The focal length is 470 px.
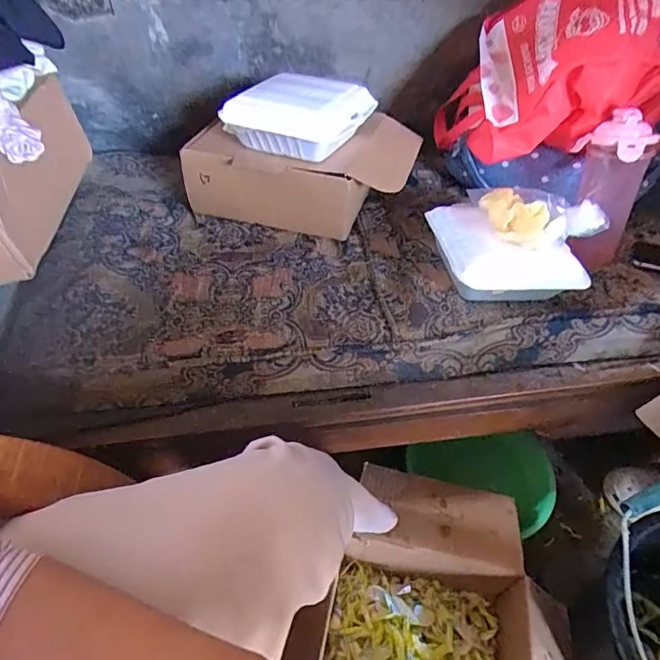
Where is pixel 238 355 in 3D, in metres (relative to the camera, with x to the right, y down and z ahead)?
(-0.108, 0.030, 0.550)

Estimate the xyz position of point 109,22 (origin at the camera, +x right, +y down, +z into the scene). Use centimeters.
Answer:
(-34.4, -48.1, 72.8)

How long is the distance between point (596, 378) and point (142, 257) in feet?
2.074

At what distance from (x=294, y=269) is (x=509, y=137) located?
1.222 feet

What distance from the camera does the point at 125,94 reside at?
0.782 meters

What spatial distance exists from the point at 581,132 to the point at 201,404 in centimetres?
65.0

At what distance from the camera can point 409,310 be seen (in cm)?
60.4

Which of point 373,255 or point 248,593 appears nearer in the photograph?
point 248,593

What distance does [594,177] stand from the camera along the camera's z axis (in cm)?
68.4

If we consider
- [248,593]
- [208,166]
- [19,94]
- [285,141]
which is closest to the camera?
[248,593]

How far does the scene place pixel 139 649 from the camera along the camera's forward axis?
0.263 metres

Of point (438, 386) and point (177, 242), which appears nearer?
point (438, 386)

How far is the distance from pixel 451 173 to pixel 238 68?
445 millimetres

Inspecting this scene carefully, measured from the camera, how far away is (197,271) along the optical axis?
2.069 ft

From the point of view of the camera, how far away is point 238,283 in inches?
24.01

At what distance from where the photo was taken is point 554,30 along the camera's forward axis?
727mm

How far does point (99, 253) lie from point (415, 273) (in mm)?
441

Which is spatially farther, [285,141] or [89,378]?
[285,141]

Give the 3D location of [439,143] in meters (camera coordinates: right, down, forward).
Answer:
(0.199, -0.341, 0.850)

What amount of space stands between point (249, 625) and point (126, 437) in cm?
28.3

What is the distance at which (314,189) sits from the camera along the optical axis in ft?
2.220

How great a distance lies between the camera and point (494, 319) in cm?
59.4

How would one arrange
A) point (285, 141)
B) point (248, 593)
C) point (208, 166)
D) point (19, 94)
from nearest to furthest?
point (248, 593)
point (19, 94)
point (285, 141)
point (208, 166)
